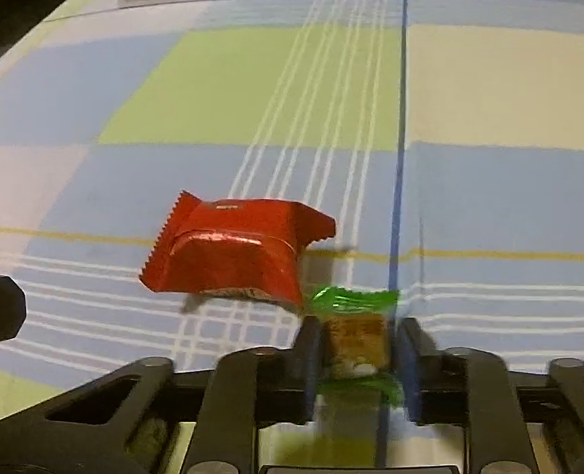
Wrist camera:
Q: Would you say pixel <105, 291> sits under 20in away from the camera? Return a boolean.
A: True
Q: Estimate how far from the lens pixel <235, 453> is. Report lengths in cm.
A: 6.5cm or so.
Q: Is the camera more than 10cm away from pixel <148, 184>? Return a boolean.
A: True
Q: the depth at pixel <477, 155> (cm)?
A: It's about 22.6cm away.
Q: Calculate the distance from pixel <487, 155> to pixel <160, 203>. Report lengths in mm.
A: Best guess: 158mm.
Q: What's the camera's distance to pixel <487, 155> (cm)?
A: About 22.5cm.
